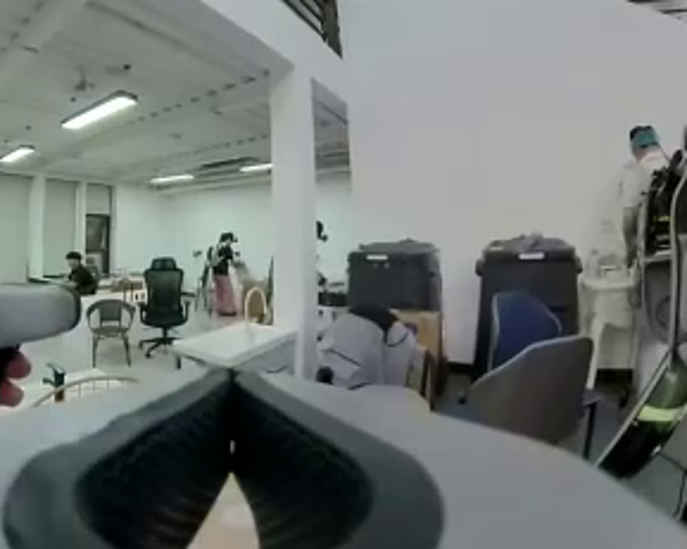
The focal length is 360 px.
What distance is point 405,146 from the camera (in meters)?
2.96

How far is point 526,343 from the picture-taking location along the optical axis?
5.842 feet

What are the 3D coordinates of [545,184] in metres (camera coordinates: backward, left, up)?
(-2.638, -1.537, 0.605)

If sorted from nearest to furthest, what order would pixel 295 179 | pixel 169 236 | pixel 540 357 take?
pixel 540 357
pixel 295 179
pixel 169 236

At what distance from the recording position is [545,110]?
2553 mm

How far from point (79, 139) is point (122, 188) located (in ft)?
4.83

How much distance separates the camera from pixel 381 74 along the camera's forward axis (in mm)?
2926

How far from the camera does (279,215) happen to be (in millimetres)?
2383

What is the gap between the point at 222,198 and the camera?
215.18 inches

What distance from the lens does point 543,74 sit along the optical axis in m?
2.51

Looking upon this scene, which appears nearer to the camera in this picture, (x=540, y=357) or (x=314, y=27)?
(x=540, y=357)

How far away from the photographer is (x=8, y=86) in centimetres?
195.3

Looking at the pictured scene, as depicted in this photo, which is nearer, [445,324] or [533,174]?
[533,174]

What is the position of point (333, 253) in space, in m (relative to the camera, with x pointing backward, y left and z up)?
(-5.861, 0.141, 0.336)

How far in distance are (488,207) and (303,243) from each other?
148.0cm

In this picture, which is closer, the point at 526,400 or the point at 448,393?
the point at 526,400

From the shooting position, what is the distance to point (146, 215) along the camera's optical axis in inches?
209.63

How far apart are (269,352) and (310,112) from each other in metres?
1.67

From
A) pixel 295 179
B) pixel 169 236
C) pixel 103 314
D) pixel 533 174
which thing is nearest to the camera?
pixel 295 179

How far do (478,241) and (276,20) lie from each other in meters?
2.21

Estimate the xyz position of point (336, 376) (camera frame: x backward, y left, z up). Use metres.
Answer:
(-1.679, 0.022, -0.463)

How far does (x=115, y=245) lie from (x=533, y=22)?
6.08 metres

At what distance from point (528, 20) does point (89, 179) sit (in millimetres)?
5906
